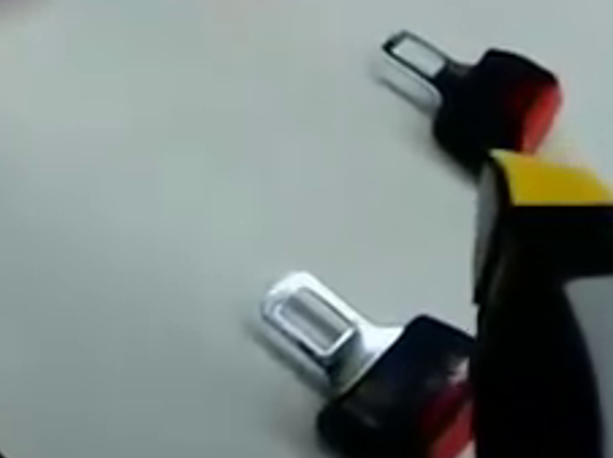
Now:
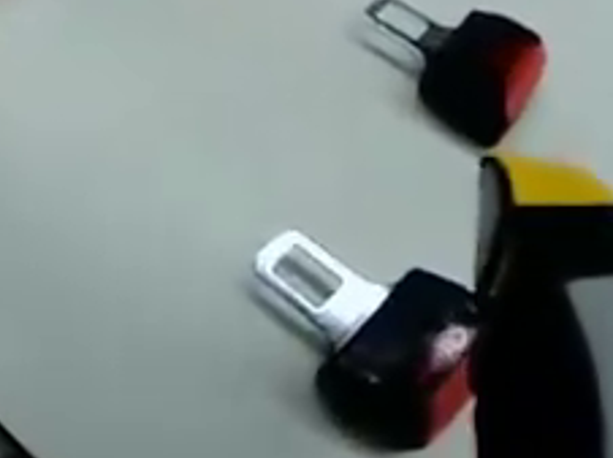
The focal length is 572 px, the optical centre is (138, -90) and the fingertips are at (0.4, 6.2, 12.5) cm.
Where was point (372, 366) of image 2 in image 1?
[374, 411]
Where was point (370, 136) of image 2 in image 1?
[381, 176]
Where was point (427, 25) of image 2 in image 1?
[444, 62]
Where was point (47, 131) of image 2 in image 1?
[55, 157]
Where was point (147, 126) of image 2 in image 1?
[157, 156]
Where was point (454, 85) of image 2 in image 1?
[469, 126]
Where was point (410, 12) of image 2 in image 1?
[427, 47]
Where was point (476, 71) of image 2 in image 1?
[492, 112]
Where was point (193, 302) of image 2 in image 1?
[196, 335]
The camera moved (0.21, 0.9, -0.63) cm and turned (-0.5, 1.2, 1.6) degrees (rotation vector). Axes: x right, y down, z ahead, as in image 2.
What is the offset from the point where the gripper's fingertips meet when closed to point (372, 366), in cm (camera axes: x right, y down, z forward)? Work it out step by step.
In image 1: (374, 411)
Lens distortion: too large to triangulate
Estimated depth ≈ 10.8 cm
Right of the camera ≈ 6.3 cm
Down from the camera ≈ 12.4 cm
Offset = (right, down, depth) - fingertips = (6.3, 12.4, 10.8) - (0.4, 6.2, 12.5) = (5.9, 6.2, -1.7) cm
Would closing now pinch that exact spot? no
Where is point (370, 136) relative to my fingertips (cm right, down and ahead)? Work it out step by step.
In image 1: (381, 176)
Lens distortion: too large to triangulate
Estimated depth ≈ 20.4 cm
Right of the camera ≈ 9.3 cm
Down from the camera ≈ 9.1 cm
Offset = (right, down, depth) - fingertips = (9.3, 9.1, 20.4) - (0.4, 6.2, 12.5) = (8.9, 2.9, 7.9) cm
Would closing now pinch that exact spot? no
